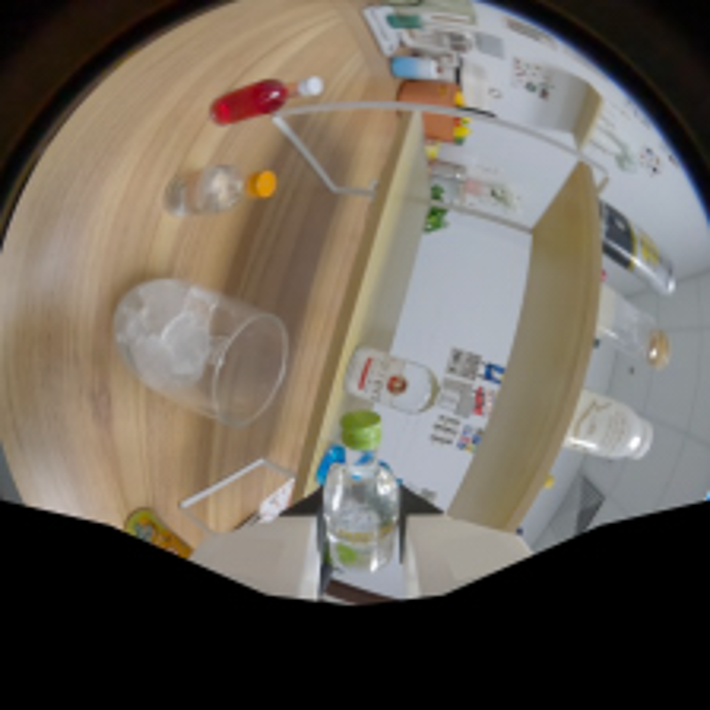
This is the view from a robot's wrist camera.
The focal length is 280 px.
Operator: Consider two claims. First: the green cap at column 359, row 429 is farther from the lens than the tiny bottle at column 381, row 378. Second: the tiny bottle at column 381, row 378 is farther from the lens than the green cap at column 359, row 429. Which one is wrong, the second claim or the first claim?
Robot: the first claim
Operator: Someone says the green cap at column 359, row 429 is farther from the camera than the tiny bottle at column 381, row 378. Are they right?
Robot: no
Operator: If we keep only the pixel columns to the right of the tiny bottle at column 381, row 378's center, is the orange cap at column 261, row 182's center kept?
Robot: no
Operator: Suppose the tiny bottle at column 381, row 378 and the orange cap at column 261, row 182 swapped positions. From the camera's view, which side of the orange cap at column 261, row 182 would the tiny bottle at column 381, row 378 sit on, right or left?
Robot: left
